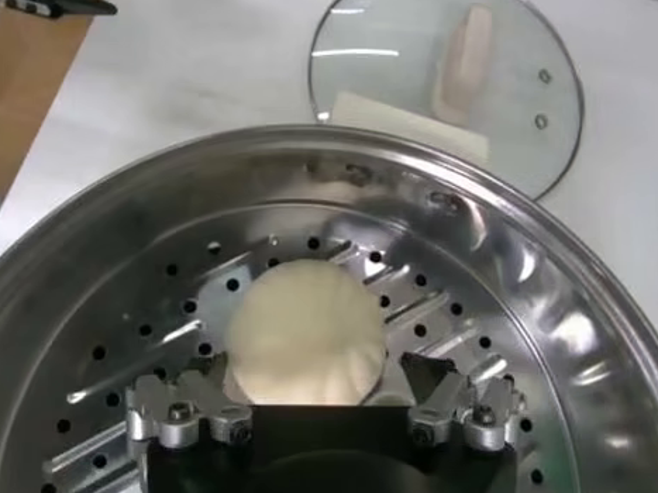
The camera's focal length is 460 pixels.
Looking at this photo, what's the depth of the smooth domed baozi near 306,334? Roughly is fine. I'd say 20 centimetres.
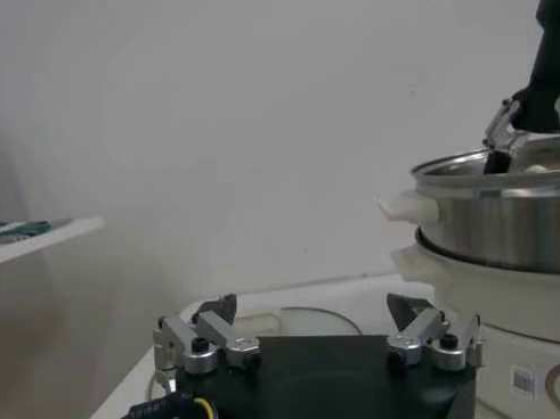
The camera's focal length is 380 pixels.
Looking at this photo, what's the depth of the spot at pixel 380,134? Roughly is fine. I'd say 66 centimetres.
